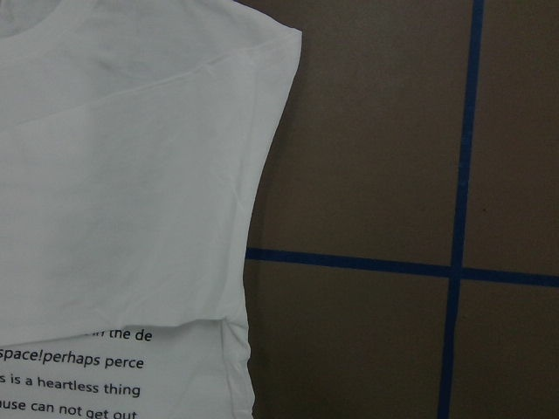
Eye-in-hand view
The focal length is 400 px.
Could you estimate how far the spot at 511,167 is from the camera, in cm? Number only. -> 35.9
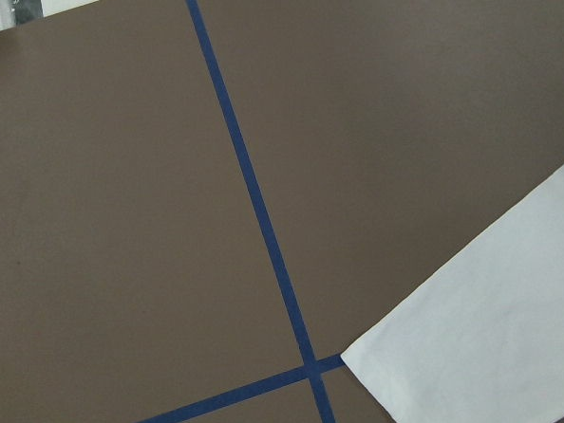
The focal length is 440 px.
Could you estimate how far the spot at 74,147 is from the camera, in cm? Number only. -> 39.8
